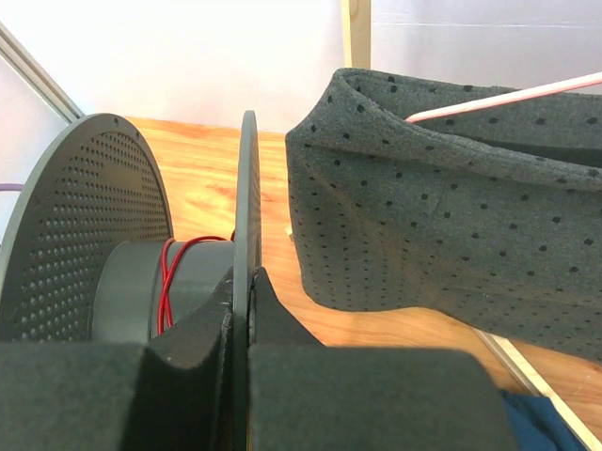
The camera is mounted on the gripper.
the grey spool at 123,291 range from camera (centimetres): 15.4
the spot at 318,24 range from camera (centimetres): 51.4
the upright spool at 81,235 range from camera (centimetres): 14.0
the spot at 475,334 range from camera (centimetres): 54.7
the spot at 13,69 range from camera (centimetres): 71.0
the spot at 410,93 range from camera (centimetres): 23.0
